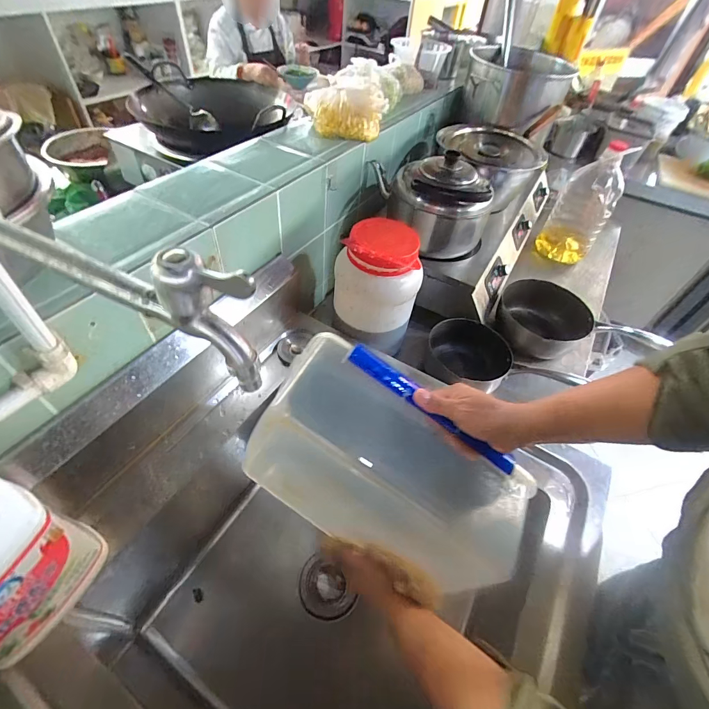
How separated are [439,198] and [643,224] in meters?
0.988

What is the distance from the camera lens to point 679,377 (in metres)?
0.361

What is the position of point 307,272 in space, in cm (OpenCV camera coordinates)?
(-11.0, -19.0, 84.9)

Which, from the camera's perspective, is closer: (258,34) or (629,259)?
(629,259)

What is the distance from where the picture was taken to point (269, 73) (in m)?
1.581

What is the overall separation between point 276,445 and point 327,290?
0.526m

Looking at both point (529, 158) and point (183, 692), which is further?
point (529, 158)

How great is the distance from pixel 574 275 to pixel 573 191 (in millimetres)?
237

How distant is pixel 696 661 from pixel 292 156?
846 mm

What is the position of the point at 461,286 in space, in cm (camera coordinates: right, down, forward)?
(23.9, -15.1, 81.5)

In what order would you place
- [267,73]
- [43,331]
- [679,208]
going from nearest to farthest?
[43,331]
[679,208]
[267,73]

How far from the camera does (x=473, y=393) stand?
449 millimetres

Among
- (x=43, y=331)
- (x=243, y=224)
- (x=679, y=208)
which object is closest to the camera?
(x=43, y=331)

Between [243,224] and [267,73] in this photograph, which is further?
[267,73]

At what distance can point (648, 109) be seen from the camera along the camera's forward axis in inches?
52.57

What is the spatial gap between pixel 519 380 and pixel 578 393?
0.423 metres

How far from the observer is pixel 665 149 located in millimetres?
1372

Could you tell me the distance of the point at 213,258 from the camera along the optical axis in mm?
563

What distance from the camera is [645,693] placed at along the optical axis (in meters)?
0.423

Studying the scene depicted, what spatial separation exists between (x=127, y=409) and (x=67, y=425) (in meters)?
0.067

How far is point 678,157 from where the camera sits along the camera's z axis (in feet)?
4.447

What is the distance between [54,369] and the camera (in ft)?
1.309

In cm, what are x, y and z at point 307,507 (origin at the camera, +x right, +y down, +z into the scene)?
(-6.8, 22.0, 52.4)
